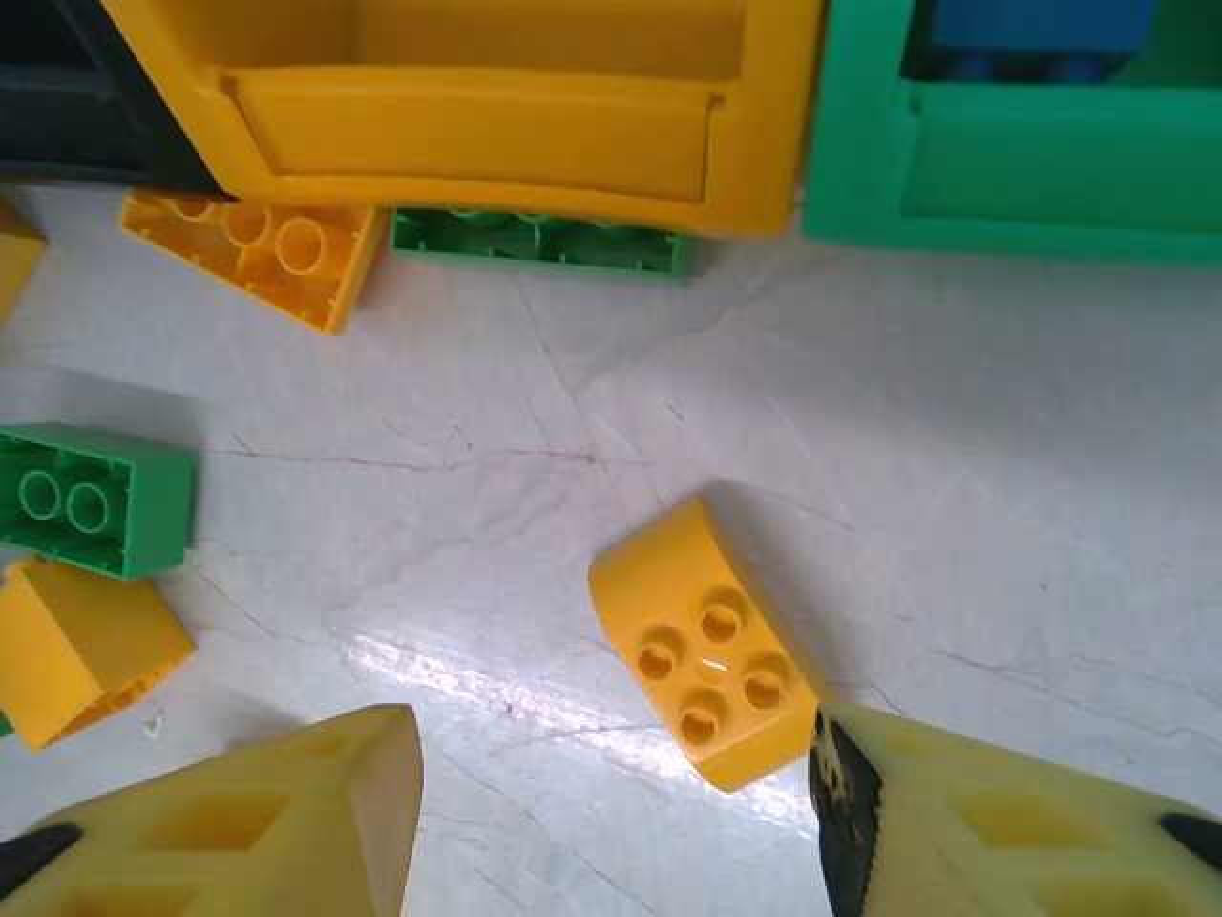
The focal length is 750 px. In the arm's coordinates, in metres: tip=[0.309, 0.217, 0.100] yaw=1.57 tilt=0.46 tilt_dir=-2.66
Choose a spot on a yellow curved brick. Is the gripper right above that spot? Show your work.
Yellow curved brick: at (703, 640)
Spot straight below the gripper: (684, 608)
Offset right in the image ≈ 0.005 m
Offset up in the image ≈ -0.006 m
Image right, in the arm's axes = (cos(yaw), sin(yaw)) = (cos(1.57), sin(1.57)) = (0.001, 1.000)
Image up, in the arm's axes = (-sin(yaw), cos(yaw)) = (-1.000, 0.001)
Move = offset right * image right + offset up * image up = 0.005 * (0.001, 1.000) + (-0.006) * (-1.000, 0.001) = (0.006, 0.005) m
Target = tip + move = (0.309, 0.217) + (0.006, 0.005) = (0.315, 0.222) m
Length of the move = sqrt(0.006^2 + 0.005^2) = 0.008 m
Lined up (within 0.02 m)? 0.008 < 0.02, so yes
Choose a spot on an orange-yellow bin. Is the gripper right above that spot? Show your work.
Orange-yellow bin: at (478, 134)
Spot straight below the gripper: (684, 608)
Offset right in the image ≈ -0.033 m
Offset up in the image ≈ 0.092 m
Image right, in the arm's axes = (cos(yaw), sin(yaw)) = (cos(1.57), sin(1.57)) = (0.001, 1.000)
Image up, in the arm's axes = (-sin(yaw), cos(yaw)) = (-1.000, 0.001)
Move = offset right * image right + offset up * image up = -0.033 * (0.001, 1.000) + 0.092 * (-1.000, 0.001) = (-0.092, -0.033) m
Target = tip + move = (0.309, 0.217) + (-0.092, -0.033) = (0.217, 0.184) m
Length of the move = sqrt((-0.092)^2 + (-0.033)^2) = 0.098 m
Lined up (within 0.02 m)? 0.098 >= 0.02, so no
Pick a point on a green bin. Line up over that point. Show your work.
Green bin: at (1012, 172)
Spot straight below the gripper: (684, 608)
Offset right in the image ≈ 0.056 m
Offset up in the image ≈ 0.078 m
Image right, in the arm's axes = (cos(yaw), sin(yaw)) = (cos(1.57), sin(1.57)) = (0.001, 1.000)
Image up, in the arm's axes = (-sin(yaw), cos(yaw)) = (-1.000, 0.001)
Move = offset right * image right + offset up * image up = 0.056 * (0.001, 1.000) + 0.078 * (-1.000, 0.001) = (-0.078, 0.056) m
Target = tip + move = (0.309, 0.217) + (-0.078, 0.056) = (0.231, 0.273) m
Length of the move = sqrt((-0.078)^2 + 0.056^2) = 0.096 m
Lined up already (within 0.02 m)? 0.096 >= 0.02, so no
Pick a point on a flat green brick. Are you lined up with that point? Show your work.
Flat green brick: at (545, 243)
Spot straight below the gripper: (684, 608)
Offset right in the image ≈ -0.028 m
Offset up in the image ≈ 0.077 m
Image right, in the arm's axes = (cos(yaw), sin(yaw)) = (cos(1.57), sin(1.57)) = (0.001, 1.000)
Image up, in the arm's axes = (-sin(yaw), cos(yaw)) = (-1.000, 0.001)
Move = offset right * image right + offset up * image up = -0.028 * (0.001, 1.000) + 0.077 * (-1.000, 0.001) = (-0.077, -0.028) m
Target = tip + move = (0.309, 0.217) + (-0.077, -0.028) = (0.232, 0.189) m
Length of the move = sqrt((-0.077)^2 + (-0.028)^2) = 0.082 m
Lined up (within 0.02 m)? 0.082 >= 0.02, so no
